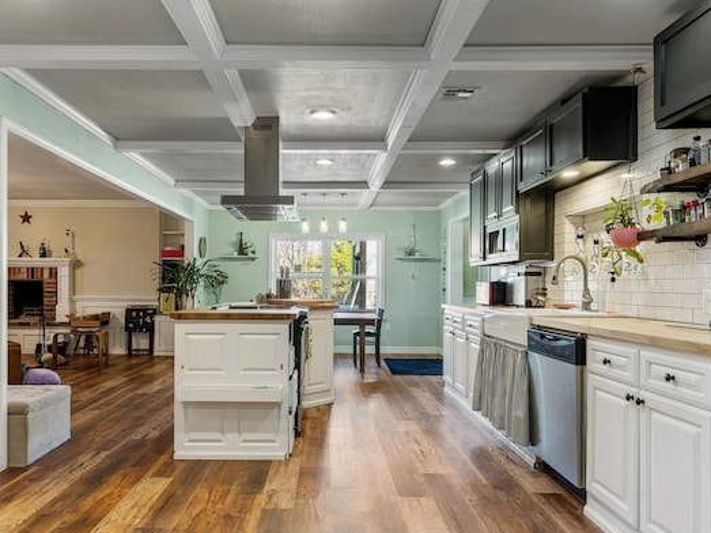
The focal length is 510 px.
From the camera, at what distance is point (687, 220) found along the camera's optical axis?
2.76 metres

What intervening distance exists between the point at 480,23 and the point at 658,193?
4.66ft

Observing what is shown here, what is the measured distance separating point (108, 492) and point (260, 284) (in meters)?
5.93

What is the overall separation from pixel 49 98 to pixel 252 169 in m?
1.57

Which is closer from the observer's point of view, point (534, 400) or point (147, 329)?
point (534, 400)

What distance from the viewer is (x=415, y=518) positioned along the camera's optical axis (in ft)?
8.12

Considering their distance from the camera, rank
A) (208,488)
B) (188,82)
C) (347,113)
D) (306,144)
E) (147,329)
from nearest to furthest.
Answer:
(208,488), (188,82), (347,113), (306,144), (147,329)

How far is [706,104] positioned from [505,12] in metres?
0.99

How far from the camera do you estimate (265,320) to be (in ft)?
11.0

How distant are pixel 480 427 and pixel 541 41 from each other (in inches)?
111

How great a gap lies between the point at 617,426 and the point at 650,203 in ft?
4.84

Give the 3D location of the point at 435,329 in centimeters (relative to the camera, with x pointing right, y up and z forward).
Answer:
(135, -108, 868)

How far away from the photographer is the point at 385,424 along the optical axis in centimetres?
415

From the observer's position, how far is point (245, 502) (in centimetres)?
261

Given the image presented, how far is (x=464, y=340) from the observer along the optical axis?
4.77m

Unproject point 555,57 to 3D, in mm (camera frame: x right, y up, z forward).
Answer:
(1127, 1182, 2964)

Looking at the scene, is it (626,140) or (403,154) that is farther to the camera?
(403,154)

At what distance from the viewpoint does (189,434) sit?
10.7 ft

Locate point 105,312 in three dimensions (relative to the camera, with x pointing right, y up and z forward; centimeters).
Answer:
(-403, -73, 791)

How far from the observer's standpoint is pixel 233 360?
10.9ft

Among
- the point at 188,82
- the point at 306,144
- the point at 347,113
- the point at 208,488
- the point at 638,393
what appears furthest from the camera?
the point at 306,144

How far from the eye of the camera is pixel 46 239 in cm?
792
